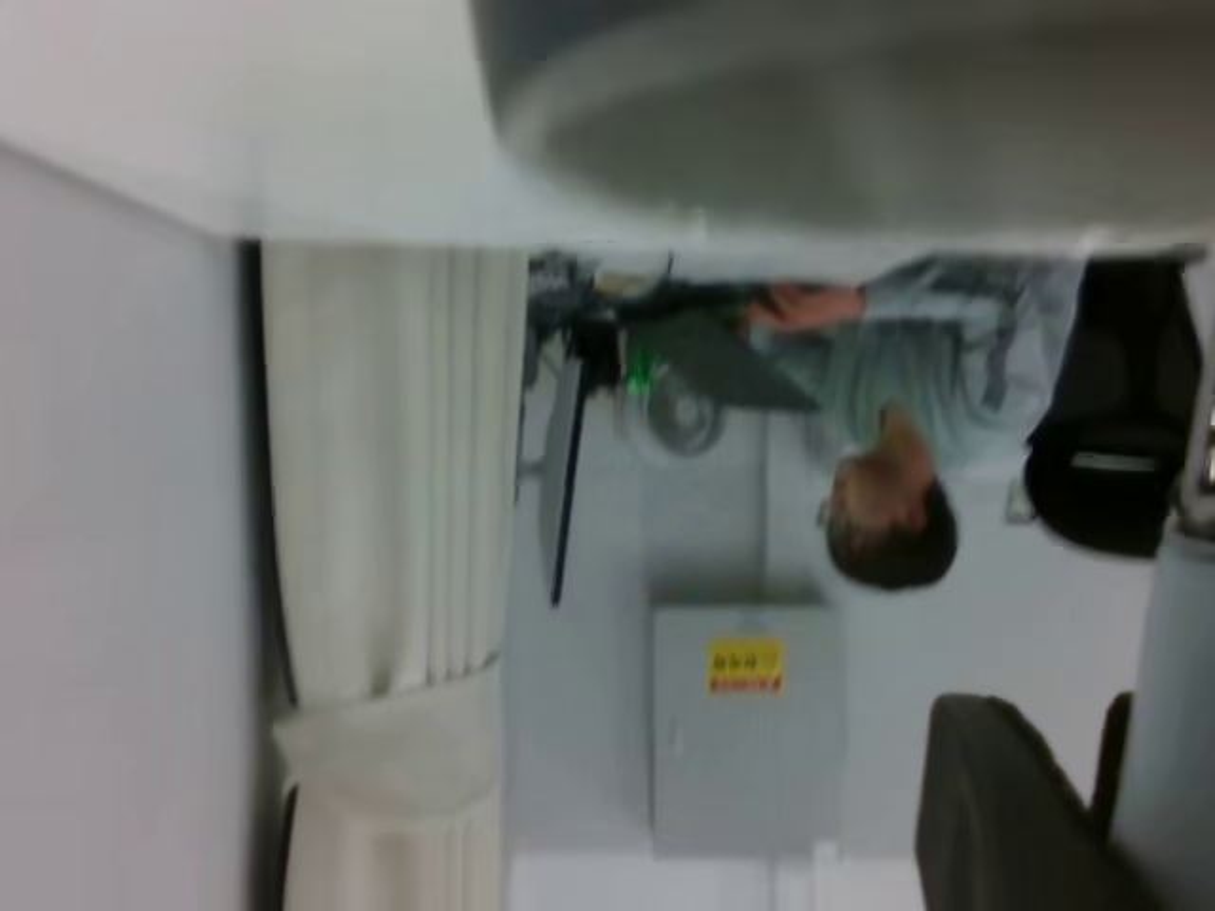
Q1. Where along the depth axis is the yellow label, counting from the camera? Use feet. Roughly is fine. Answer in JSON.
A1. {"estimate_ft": 12}

